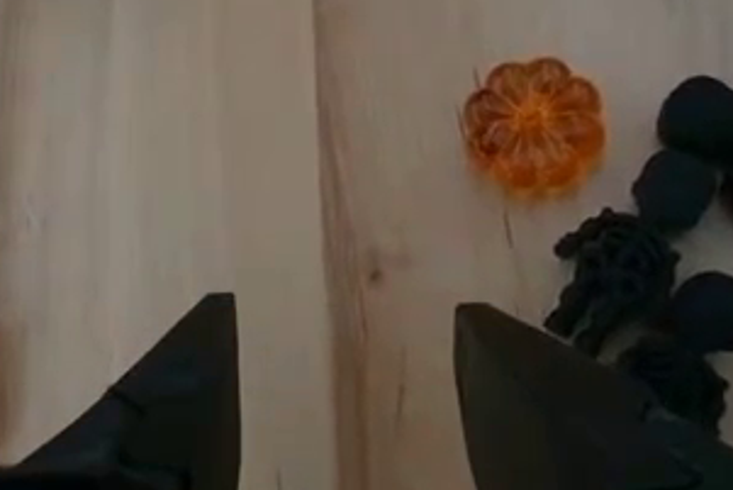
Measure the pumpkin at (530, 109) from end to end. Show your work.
Actual span: about 2.4 cm
Endpoints: (523, 59), (545, 199)
Apparent span = sqrt((545 - 523)^2 + (199 - 59)^2) = 142 px
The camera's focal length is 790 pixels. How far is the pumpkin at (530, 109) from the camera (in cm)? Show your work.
Depth = focal length * actual span / apparent span = 790 * 2.4 / 142 = 13.4 cm
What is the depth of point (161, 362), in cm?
8.2
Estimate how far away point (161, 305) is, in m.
0.155
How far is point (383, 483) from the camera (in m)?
0.135
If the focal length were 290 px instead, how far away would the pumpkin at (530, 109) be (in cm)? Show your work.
Depth = focal length * actual span / apparent span = 290 * 2.4 / 142 = 4.9 cm
